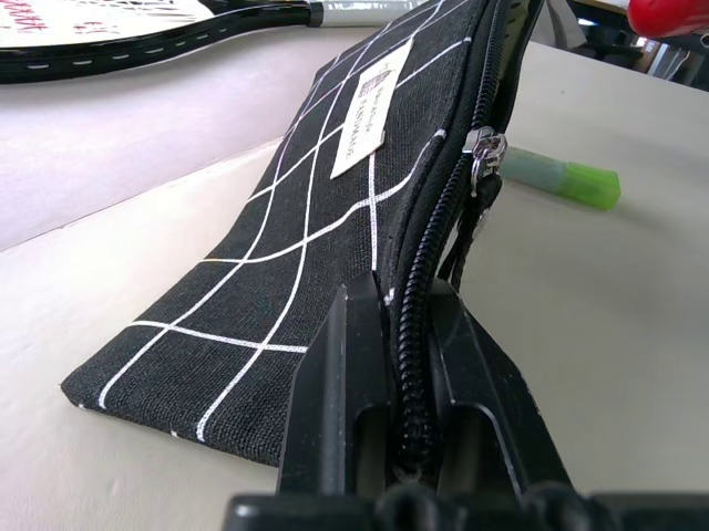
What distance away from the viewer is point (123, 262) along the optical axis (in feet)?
0.52

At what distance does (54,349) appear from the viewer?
127mm

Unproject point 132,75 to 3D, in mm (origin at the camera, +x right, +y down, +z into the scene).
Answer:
(-140, -120, 273)

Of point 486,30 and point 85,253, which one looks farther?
point 85,253

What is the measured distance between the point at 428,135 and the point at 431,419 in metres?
0.07

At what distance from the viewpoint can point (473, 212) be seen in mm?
95

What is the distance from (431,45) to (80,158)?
16.5 cm

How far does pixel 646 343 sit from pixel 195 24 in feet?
1.12

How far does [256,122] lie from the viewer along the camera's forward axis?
0.842 feet

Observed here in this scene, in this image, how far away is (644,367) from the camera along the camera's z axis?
16.8 centimetres

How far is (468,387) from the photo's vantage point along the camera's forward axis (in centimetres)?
6.1

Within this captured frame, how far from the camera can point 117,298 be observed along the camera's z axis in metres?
0.14

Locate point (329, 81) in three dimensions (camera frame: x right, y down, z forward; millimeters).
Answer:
(-12, -91, 213)

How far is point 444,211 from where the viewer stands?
82 millimetres

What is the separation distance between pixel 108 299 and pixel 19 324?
0.081ft

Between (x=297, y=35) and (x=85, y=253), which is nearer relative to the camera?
(x=85, y=253)

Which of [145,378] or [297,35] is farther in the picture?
[297,35]

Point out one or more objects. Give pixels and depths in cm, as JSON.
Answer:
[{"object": "chunky light-green translucent highlighter", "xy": [559, 178], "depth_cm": 25.3}]
